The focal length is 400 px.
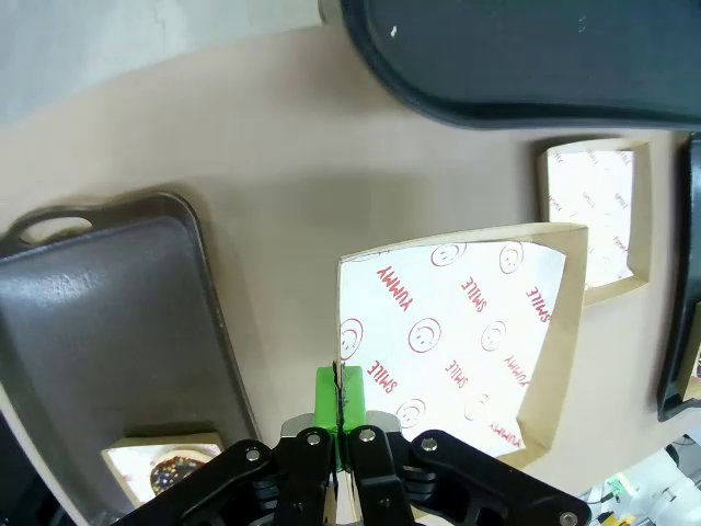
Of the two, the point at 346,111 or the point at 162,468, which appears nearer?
the point at 346,111

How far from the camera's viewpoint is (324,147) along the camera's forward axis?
292 millimetres

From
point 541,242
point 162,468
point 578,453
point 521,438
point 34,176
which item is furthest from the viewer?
point 578,453

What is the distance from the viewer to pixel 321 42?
0.883ft

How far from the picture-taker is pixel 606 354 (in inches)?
14.71

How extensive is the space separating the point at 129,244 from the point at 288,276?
0.137 metres

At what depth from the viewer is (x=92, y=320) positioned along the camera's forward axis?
306 millimetres

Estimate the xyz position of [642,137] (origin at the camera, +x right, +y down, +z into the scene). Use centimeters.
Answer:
(29.6, -13.2, 30.8)

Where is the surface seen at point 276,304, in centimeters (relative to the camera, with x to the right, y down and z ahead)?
(-6.0, 3.0, 32.1)

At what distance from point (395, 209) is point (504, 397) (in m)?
0.174

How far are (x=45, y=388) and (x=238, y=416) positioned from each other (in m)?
0.222

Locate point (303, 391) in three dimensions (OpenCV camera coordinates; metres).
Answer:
(-0.041, 0.112, 0.345)

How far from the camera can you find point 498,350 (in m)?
0.171

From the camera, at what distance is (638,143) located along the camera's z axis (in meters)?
0.306

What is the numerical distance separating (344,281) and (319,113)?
0.183 meters

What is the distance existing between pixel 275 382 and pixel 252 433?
6.2 centimetres

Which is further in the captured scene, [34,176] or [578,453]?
[578,453]

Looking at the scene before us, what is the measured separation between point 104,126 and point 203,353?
21.1 centimetres

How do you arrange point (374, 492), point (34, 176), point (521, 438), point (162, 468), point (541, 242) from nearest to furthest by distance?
point (374, 492), point (541, 242), point (521, 438), point (34, 176), point (162, 468)

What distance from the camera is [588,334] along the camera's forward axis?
363 mm

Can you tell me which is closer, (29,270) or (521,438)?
(521,438)

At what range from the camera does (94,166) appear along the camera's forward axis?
0.275 m

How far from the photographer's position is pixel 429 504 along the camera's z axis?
93mm
